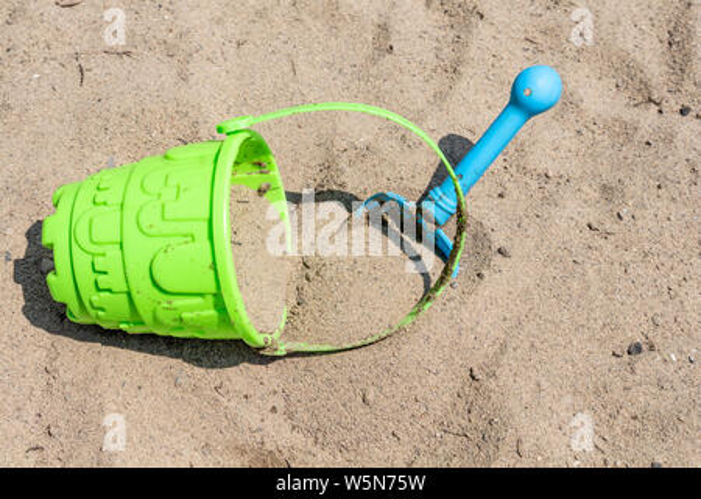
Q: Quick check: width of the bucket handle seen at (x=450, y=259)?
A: 17.5 centimeters.
